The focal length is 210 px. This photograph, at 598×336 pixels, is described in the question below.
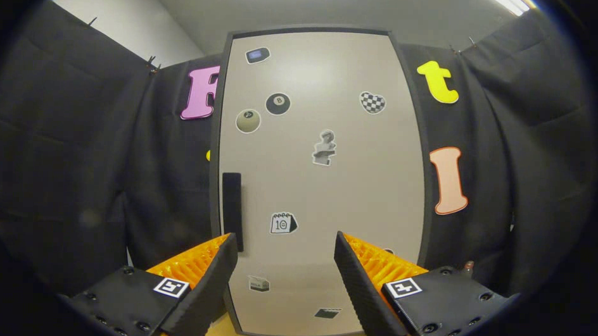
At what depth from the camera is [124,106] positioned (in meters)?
0.673

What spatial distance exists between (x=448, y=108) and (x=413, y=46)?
42.0 cm

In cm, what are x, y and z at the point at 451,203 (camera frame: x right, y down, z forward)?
(59.4, 17.0, 64.1)

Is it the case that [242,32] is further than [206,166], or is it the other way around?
[206,166]

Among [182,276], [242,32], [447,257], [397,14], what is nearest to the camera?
[182,276]

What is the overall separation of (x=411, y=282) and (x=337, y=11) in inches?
66.72

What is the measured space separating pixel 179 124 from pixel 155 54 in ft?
2.754

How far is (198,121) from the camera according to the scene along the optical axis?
0.762 metres

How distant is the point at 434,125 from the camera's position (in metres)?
0.695

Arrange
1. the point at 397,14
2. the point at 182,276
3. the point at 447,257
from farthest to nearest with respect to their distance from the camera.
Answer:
the point at 397,14 → the point at 447,257 → the point at 182,276

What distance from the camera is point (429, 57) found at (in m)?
0.730

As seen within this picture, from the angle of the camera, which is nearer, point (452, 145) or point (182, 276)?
point (182, 276)

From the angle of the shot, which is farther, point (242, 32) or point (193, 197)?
point (193, 197)

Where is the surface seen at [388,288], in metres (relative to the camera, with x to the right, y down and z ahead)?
(0.039, 0.061, 0.070)

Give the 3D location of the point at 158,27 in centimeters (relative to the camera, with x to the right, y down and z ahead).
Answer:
(-102.5, -115.3, 88.5)

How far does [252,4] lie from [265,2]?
0.107 metres

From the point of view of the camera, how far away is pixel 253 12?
1.128 m

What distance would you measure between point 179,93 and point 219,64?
0.243 meters

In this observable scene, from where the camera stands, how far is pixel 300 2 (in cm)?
102.2

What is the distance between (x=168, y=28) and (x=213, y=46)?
1.910 ft

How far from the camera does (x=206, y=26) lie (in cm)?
123.0

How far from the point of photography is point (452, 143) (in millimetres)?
671

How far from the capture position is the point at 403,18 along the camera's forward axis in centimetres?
95.5
